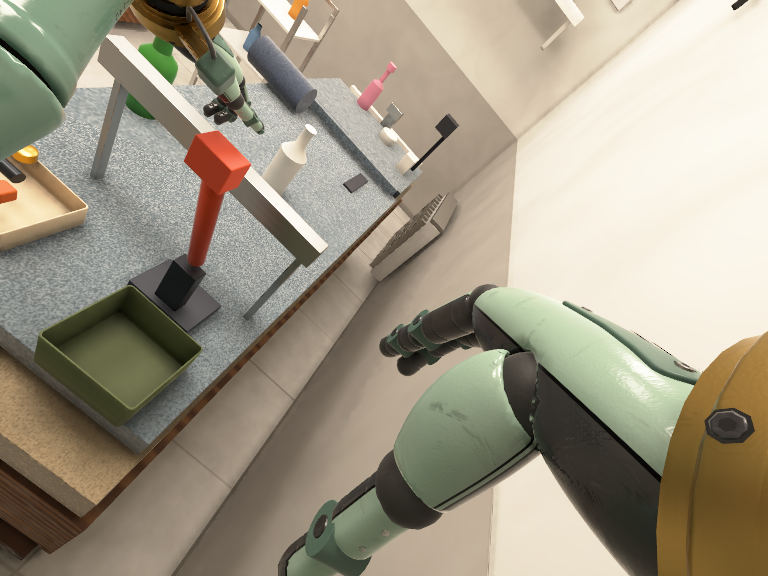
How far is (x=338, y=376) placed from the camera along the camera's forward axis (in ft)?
4.700

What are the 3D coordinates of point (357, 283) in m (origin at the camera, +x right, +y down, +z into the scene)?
(-0.190, -0.032, 2.498)

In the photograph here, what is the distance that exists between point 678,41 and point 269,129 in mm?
1772

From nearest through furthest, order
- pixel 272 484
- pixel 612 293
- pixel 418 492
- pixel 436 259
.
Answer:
pixel 418 492 → pixel 612 293 → pixel 272 484 → pixel 436 259

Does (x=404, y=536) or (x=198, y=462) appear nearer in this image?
(x=404, y=536)

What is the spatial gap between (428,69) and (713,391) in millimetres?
3465

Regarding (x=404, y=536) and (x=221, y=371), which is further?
(x=221, y=371)

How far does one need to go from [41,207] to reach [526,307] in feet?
2.816

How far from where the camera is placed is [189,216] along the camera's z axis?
0.833 m

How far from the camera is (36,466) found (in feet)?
1.746

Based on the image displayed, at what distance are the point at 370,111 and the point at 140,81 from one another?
1671 mm

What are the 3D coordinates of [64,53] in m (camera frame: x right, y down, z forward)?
(-0.137, -0.101, 0.150)

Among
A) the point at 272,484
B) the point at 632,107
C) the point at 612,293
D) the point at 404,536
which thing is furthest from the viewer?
the point at 632,107

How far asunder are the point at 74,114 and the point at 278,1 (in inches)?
68.08

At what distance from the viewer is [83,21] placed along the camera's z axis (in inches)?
6.13

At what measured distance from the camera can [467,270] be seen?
1.238m

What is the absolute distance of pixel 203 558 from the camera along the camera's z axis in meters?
1.010

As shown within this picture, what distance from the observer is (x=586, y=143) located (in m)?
1.359

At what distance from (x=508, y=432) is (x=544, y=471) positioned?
436 mm

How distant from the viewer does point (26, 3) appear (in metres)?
0.137

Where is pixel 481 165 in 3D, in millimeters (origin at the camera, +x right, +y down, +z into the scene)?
(889, -1117, 3186)

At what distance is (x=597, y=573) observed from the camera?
0.309 meters

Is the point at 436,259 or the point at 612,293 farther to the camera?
the point at 436,259
